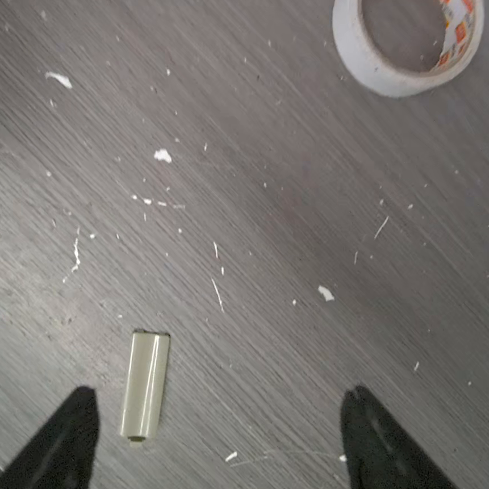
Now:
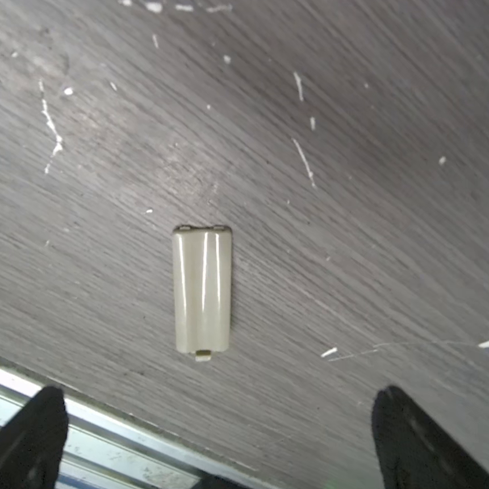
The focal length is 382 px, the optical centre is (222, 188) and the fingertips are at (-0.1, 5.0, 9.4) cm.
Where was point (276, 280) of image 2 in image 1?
[196, 381]
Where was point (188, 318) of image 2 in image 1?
[129, 405]
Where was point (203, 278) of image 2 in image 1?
[147, 372]
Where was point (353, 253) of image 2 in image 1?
[247, 363]
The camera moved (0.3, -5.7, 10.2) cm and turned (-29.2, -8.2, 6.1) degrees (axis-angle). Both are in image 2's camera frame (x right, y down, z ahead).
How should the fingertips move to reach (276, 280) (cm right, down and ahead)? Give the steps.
In image 1: (196, 381)
Lens distortion: small, but non-square pixels can throw off triangulation
Depth ~ 16.7 cm
Right of the camera ~ 2.4 cm
Down from the camera ~ 3.8 cm
Offset = (right, down, depth) - fingertips = (2.4, 3.8, 16.7) - (-0.1, 5.0, 9.4) = (2.5, -1.2, 7.3) cm
Between the fingers? no
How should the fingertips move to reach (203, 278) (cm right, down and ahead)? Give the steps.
In image 1: (147, 372)
Lens distortion: small, but non-square pixels can throw off triangulation
Depth ~ 15.7 cm
Right of the camera ~ -0.8 cm
Down from the camera ~ 3.5 cm
Offset = (right, down, depth) - fingertips = (-0.8, 3.5, 15.7) - (-0.1, 5.0, 9.4) = (-0.7, -1.5, 6.3) cm
Between the fingers? no
